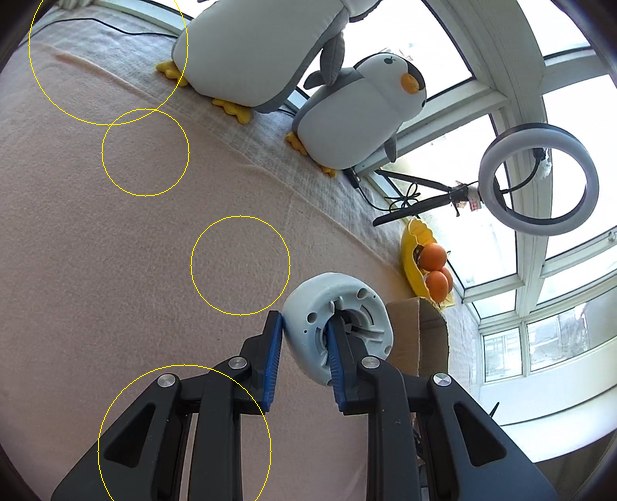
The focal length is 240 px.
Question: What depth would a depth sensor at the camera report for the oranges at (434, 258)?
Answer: 0.488 meters

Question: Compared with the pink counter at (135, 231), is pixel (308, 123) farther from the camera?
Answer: yes

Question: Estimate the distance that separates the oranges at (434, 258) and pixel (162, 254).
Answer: 0.525 meters

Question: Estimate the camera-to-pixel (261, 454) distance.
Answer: 0.152 meters

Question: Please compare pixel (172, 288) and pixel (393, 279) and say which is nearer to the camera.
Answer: pixel (172, 288)

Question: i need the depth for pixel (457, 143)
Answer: 0.374 meters

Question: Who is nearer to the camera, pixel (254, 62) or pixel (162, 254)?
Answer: pixel (162, 254)

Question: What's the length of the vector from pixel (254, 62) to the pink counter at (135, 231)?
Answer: 0.214 meters

